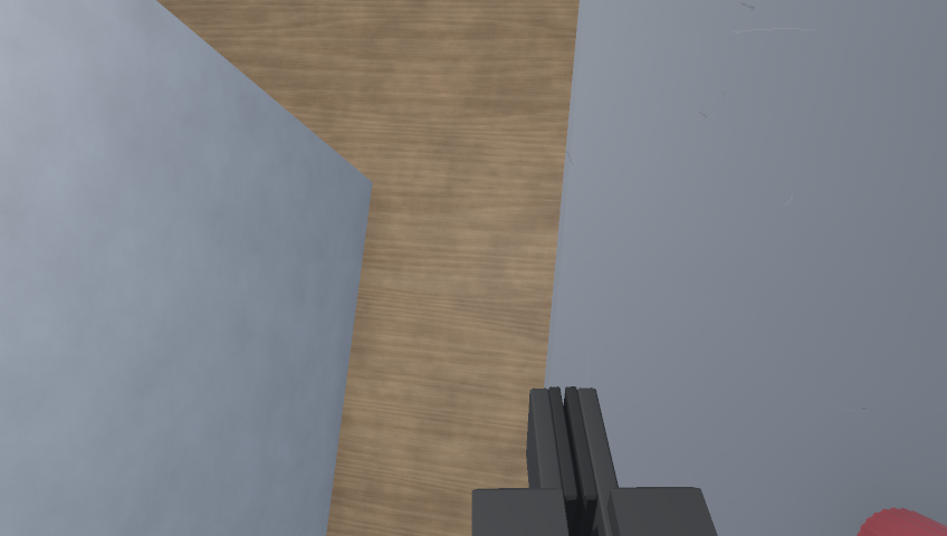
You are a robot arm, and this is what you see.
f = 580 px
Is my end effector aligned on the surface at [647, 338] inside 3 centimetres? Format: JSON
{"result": false}
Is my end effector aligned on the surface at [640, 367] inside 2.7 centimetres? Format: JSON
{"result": false}
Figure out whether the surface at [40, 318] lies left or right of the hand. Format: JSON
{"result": "left"}
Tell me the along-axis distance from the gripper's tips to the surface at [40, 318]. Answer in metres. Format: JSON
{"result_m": 0.236}
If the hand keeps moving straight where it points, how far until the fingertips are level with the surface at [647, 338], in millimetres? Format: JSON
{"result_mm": 72}
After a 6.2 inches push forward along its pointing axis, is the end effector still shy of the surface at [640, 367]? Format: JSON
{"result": false}
